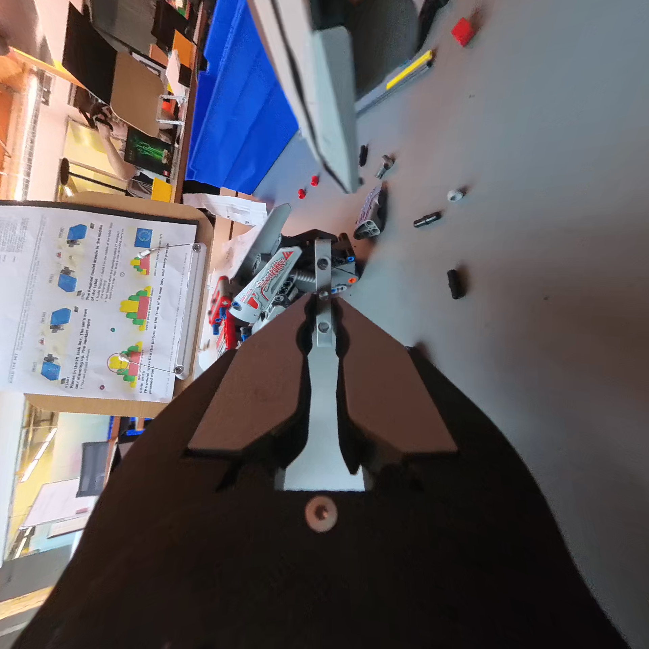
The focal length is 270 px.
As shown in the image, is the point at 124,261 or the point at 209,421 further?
the point at 124,261

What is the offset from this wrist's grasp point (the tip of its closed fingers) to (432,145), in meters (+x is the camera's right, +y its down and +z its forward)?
(0.071, -0.101, 0.024)

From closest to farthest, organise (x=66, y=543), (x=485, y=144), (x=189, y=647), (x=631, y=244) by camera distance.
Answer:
(x=189, y=647), (x=631, y=244), (x=485, y=144), (x=66, y=543)

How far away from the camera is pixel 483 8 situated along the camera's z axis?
0.160 metres

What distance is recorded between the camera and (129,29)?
163.24 inches

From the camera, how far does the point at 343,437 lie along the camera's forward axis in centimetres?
7.5

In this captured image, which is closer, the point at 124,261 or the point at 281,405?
the point at 281,405

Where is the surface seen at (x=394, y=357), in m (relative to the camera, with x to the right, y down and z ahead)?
(0.024, 0.011, 0.092)

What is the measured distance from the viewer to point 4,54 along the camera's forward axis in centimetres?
416.8

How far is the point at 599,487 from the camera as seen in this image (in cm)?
9.8

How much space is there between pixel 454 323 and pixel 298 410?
0.368 feet

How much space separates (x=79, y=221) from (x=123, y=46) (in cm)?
559.2

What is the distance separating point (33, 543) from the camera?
4.816 meters

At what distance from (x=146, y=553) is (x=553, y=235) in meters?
0.168

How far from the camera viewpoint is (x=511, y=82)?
0.141 m

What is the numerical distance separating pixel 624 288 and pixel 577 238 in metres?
0.026

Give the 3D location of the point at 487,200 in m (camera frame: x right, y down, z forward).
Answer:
(0.086, -0.065, 0.143)

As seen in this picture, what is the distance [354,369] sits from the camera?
0.087 meters

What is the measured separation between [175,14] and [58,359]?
15.290ft

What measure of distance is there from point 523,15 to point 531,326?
0.162 meters

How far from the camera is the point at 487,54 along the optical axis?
0.506 ft

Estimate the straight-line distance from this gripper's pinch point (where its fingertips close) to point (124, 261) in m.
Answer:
0.425

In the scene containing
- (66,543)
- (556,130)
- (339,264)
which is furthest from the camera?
(66,543)

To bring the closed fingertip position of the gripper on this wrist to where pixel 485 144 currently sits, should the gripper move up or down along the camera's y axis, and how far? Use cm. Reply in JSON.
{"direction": "up", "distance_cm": 8.3}

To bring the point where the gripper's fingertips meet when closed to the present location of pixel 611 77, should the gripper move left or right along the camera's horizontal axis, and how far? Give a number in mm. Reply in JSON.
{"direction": "right", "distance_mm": 116}

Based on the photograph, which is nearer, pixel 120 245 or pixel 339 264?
pixel 339 264

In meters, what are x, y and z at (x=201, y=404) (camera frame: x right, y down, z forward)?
(-0.034, 0.022, 0.075)
